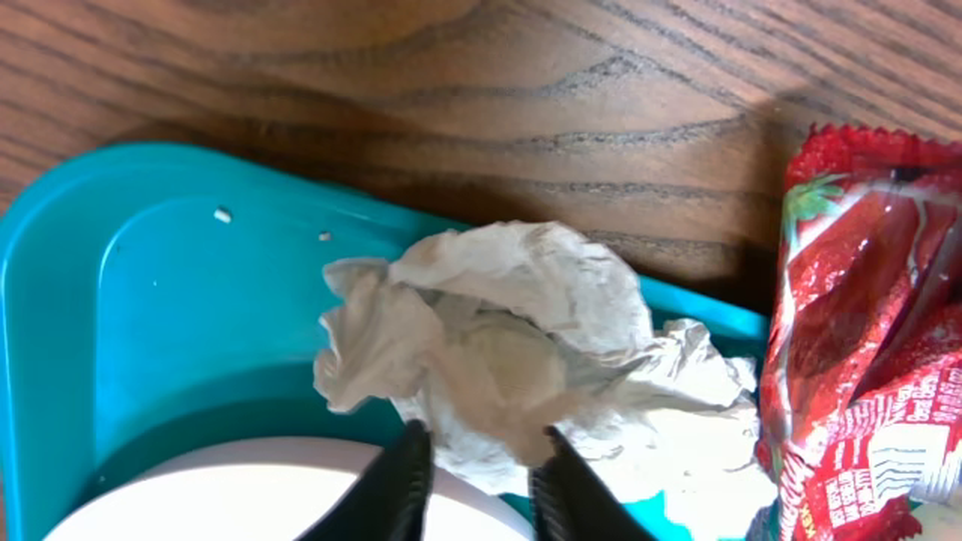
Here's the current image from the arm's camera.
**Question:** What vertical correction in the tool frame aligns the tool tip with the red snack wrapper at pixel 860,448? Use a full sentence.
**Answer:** In the gripper frame, the vertical correction needed to align with the red snack wrapper at pixel 860,448 is 2.4 centimeters down.

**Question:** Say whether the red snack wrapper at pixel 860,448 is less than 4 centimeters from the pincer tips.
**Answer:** no

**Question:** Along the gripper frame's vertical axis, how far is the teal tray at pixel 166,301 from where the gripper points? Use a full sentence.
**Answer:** In tool coordinates, the vertical delta from the gripper's pointing axis to the teal tray at pixel 166,301 is 0.8 centimeters up.

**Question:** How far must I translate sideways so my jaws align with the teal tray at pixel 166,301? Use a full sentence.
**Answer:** Lining my fingers up with the teal tray at pixel 166,301 takes a sideways move of 8.4 centimeters to the left.

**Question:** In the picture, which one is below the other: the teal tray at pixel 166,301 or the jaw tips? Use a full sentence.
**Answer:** In the picture, the jaw tips are below the teal tray at pixel 166,301.

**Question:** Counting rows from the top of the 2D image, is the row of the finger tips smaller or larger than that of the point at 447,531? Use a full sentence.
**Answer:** The row number is smaller for the finger tips.

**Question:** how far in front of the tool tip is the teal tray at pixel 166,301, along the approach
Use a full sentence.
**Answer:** The along-axis distance from the fingertips to the teal tray at pixel 166,301 works out to 4.3 centimeters.

